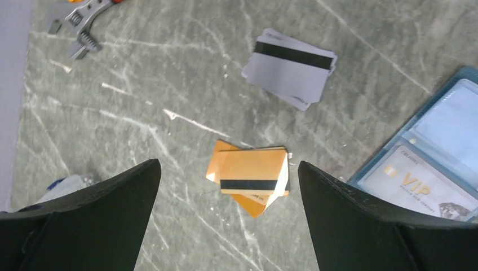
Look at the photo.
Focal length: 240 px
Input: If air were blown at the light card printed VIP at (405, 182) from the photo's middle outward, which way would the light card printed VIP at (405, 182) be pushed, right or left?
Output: right
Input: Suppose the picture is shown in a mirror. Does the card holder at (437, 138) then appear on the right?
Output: no
